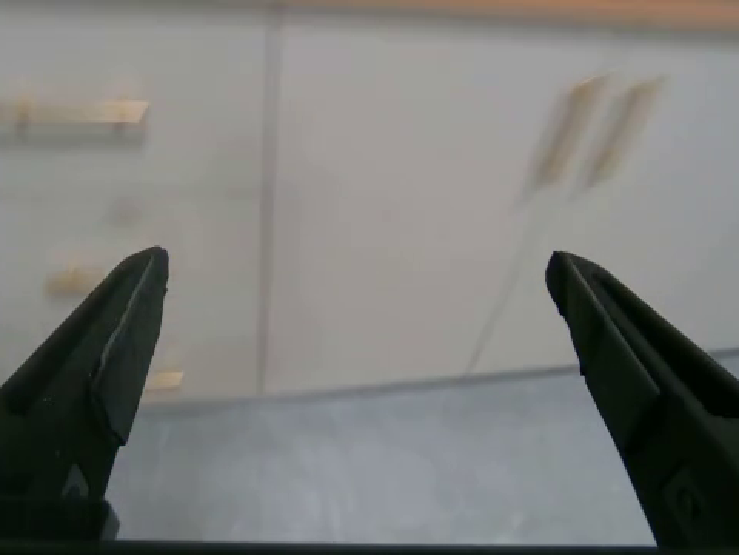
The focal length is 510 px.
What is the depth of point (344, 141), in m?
0.604
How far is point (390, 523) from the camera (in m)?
0.887
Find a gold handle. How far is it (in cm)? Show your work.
Position in the image: (581, 97)
Edge pixels: (544, 184), (591, 77)
Size in the image = sqrt((591 - 544)**2 + (184 - 77)**2) = 117 px
Physical size ~ 15.4 cm
Depth = focal length * physical size / size in the image = 510 * 15.4 / 117 = 67.1 cm
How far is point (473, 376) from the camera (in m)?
1.079
